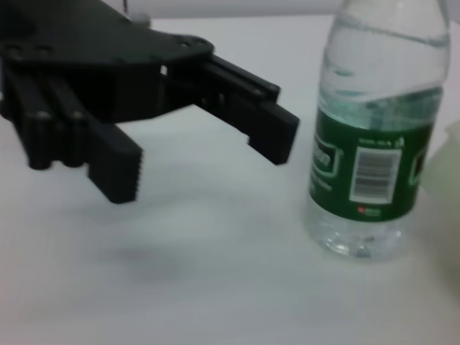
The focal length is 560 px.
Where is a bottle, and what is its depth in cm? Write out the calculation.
Location: (378, 148)
Opposite edges: (318, 95), (436, 116)
Apparent span = √((436 - 318)² + (116 - 95)²) = 120 px
Actual span ≈ 5.8 cm
Distance = focal length × actual span / apparent span = 560 × 5.8 / 120 = 27.1 cm
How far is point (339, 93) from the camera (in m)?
0.268
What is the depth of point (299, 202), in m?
0.360
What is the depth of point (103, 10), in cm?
25.0
